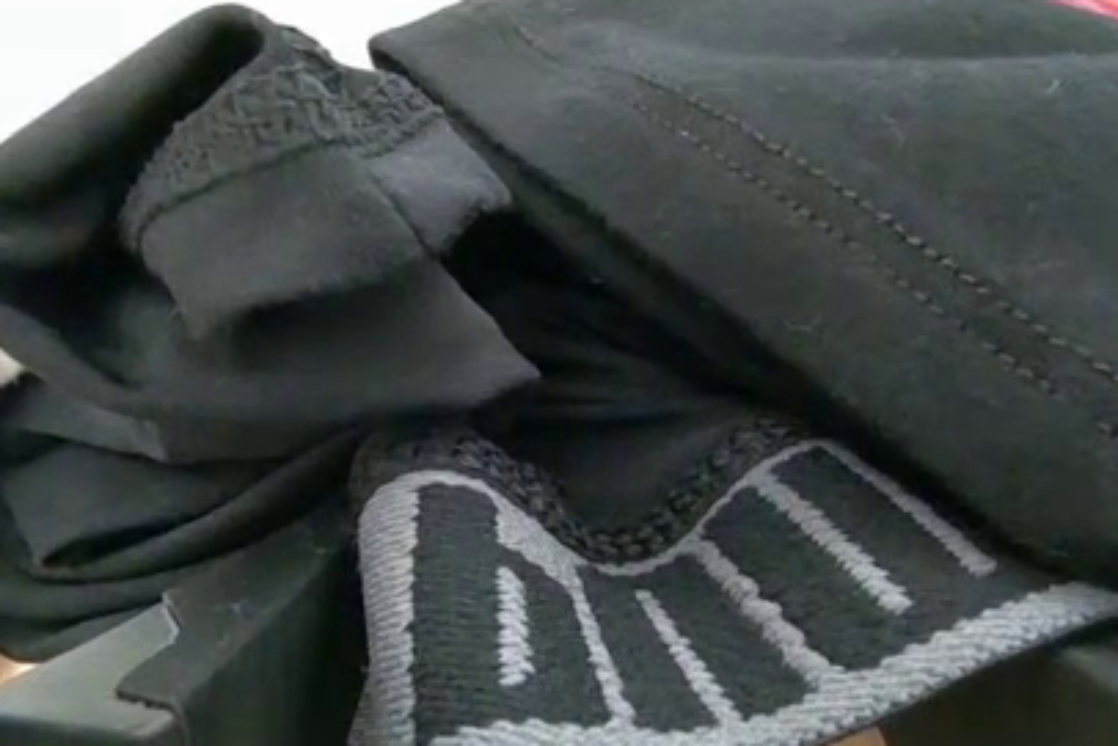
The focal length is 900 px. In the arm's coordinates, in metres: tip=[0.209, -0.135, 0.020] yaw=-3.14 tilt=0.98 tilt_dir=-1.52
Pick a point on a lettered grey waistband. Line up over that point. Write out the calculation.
Lettered grey waistband: at (742, 617)
Where the gripper would land: (611, 533)
Gap right in the picture ≈ 0.010 m
Gap up in the picture ≈ -0.022 m
Picture right, in the arm's axes = (cos(yaw), sin(yaw)) = (cos(-3.14), sin(-3.14)) = (-1.000, -0.002)
Picture up, in the arm's axes = (-sin(yaw), cos(yaw)) = (0.002, -1.000)
Move = gap right · picture right + gap up · picture up = 0.010 · (-1.000, -0.002) + (-0.022) · (0.002, -1.000) = (-0.010, 0.022) m
Target = tip + move = (0.209, -0.135) + (-0.010, 0.022) = (0.199, -0.113) m
Length of the move = √((-0.010)² + 0.022²) = 0.024 m
Already lined up (within 0.02 m)? 0.024 ≥ 0.02, so no
